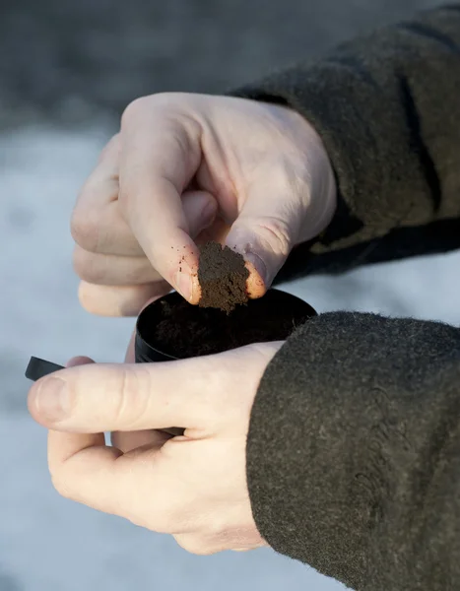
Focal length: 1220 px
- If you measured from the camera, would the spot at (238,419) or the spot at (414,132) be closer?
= spot at (238,419)
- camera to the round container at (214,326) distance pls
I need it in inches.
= 18.0
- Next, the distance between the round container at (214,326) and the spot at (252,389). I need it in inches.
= 2.3
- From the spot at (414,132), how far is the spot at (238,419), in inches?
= 9.1
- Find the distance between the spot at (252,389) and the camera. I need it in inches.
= 15.9
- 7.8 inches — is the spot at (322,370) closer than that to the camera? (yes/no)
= No.
